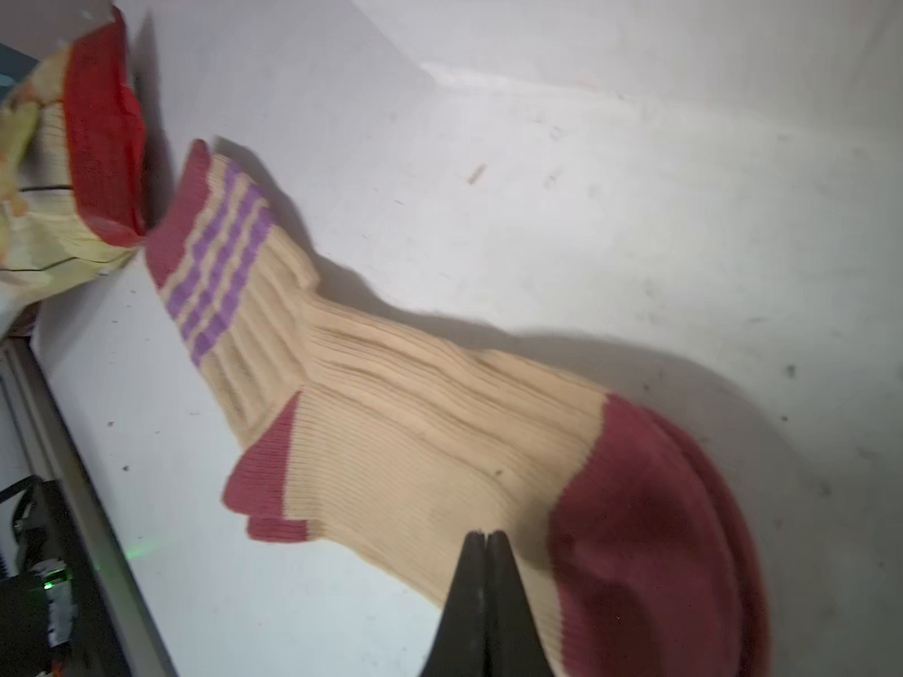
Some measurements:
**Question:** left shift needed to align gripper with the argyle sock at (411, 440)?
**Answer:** Yes.

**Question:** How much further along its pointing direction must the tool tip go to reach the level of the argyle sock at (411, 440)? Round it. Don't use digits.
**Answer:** Four centimetres.

